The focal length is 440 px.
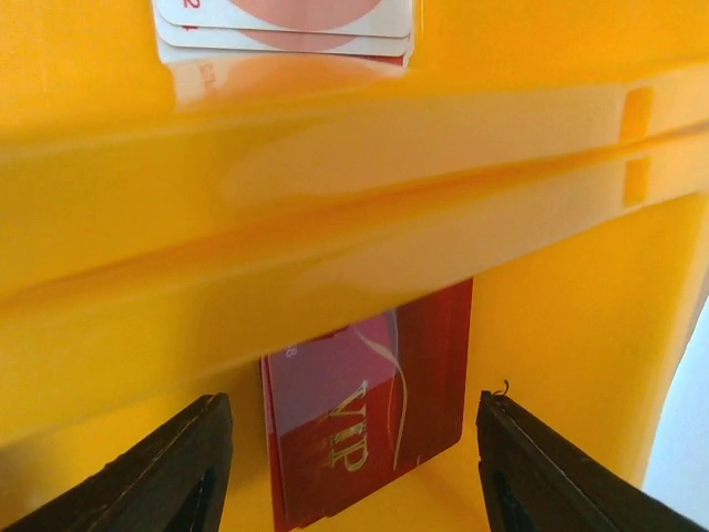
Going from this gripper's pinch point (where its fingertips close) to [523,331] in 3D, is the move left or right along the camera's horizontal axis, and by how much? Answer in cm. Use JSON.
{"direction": "right", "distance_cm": 4.5}

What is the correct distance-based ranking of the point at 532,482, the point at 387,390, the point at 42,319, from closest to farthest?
1. the point at 42,319
2. the point at 532,482
3. the point at 387,390

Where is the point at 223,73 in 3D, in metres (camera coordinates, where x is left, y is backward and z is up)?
(0.023, -0.077, 0.034)

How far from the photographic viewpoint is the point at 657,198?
0.07 meters

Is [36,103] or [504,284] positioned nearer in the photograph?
[36,103]

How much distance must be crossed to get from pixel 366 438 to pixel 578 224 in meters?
0.09

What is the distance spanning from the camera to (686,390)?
0.34 meters

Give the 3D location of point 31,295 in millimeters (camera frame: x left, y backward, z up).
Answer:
(22, -30, -2)

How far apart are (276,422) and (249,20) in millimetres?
84

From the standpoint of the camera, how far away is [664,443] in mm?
348

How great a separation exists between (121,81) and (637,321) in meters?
0.12

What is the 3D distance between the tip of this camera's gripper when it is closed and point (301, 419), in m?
0.01

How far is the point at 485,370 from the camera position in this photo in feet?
0.42

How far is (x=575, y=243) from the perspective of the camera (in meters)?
0.10

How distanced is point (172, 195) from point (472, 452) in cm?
13.9

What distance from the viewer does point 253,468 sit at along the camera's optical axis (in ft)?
0.44

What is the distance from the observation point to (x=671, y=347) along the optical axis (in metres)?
0.09

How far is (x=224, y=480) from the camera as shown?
0.09 metres

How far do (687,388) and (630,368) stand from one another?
1.059 feet

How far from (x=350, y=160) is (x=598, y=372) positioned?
0.302 ft

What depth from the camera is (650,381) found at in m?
0.09

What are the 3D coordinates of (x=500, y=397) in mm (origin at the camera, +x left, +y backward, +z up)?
(-30, -87, -27)

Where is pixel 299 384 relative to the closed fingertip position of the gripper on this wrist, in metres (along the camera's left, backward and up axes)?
(0.013, -0.005, 0.006)

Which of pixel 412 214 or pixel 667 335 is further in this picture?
pixel 667 335

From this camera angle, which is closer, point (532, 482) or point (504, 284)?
point (532, 482)

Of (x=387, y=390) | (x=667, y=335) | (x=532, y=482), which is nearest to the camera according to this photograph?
(x=532, y=482)

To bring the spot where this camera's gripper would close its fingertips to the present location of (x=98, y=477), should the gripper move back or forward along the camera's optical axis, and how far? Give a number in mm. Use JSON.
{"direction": "back", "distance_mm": 36}
